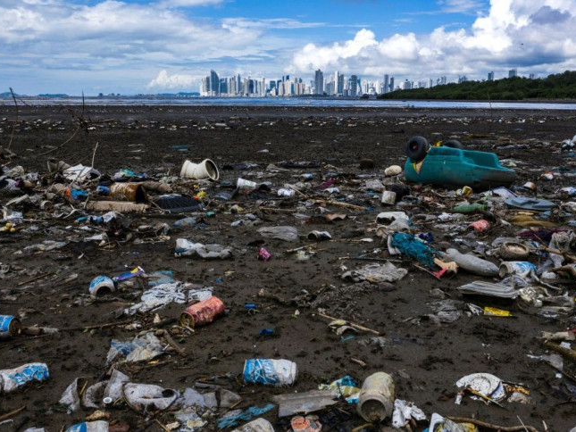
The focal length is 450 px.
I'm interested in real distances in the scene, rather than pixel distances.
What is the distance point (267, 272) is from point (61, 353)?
1.86 metres

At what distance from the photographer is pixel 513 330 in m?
3.09

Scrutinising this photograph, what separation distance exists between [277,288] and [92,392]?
1.72m

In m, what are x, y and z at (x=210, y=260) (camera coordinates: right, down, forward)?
(-0.77, 0.44, 4.40)

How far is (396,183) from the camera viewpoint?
7761 mm

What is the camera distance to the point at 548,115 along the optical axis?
84.6 ft

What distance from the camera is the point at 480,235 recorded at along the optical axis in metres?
5.10

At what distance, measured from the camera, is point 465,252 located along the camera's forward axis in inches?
183

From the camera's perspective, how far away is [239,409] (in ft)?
7.54

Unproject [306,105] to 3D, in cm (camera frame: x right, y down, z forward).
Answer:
(177, -1049, 4268)

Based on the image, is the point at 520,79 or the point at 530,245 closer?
the point at 530,245

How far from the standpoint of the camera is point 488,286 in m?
3.53

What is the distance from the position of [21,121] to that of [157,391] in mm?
20638

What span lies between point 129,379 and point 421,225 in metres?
3.98

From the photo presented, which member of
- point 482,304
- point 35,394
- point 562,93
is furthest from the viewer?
point 562,93

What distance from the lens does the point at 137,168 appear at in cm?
934

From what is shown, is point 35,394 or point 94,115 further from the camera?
point 94,115

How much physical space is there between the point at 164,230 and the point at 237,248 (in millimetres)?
1023

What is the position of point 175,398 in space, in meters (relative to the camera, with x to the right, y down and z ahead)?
(-0.60, 0.97, 2.35)

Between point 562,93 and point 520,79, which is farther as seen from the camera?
point 520,79

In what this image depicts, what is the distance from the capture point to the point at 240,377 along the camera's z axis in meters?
2.57

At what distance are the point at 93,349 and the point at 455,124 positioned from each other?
65.2ft

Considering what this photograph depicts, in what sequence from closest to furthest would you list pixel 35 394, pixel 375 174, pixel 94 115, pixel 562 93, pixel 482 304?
pixel 35 394, pixel 482 304, pixel 375 174, pixel 94 115, pixel 562 93
